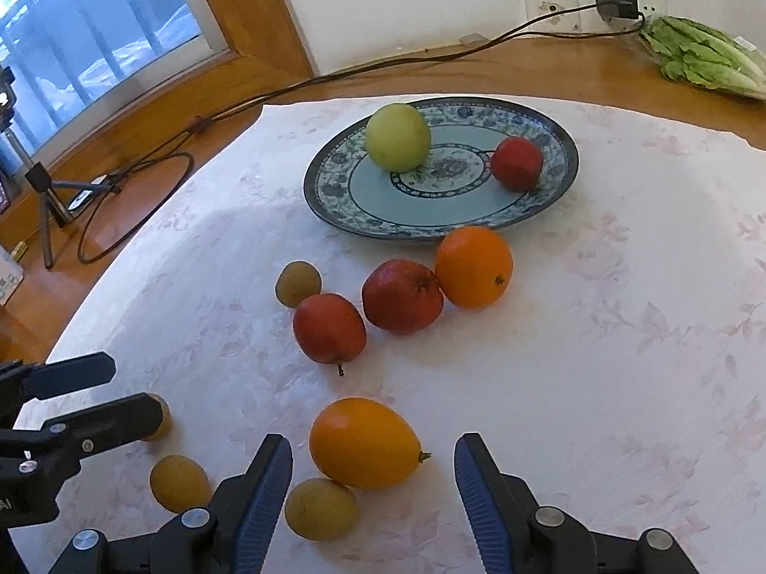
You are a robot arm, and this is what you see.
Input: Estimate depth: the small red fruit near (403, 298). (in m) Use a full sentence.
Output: The camera sees the small red fruit near (403, 298) at a depth of 0.154 m.
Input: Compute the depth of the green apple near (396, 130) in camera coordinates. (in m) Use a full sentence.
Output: The camera is separated from the green apple near (396, 130) by 0.214 m.
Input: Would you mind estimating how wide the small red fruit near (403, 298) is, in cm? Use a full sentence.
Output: The small red fruit near (403, 298) is roughly 3.3 cm across.
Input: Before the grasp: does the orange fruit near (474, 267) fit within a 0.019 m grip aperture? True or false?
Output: false
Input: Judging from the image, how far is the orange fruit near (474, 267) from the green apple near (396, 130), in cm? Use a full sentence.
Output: The orange fruit near (474, 267) and the green apple near (396, 130) are 12.0 cm apart.
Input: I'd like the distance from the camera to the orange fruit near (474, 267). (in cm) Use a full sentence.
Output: The orange fruit near (474, 267) lies at roughly 15.3 cm from the camera.
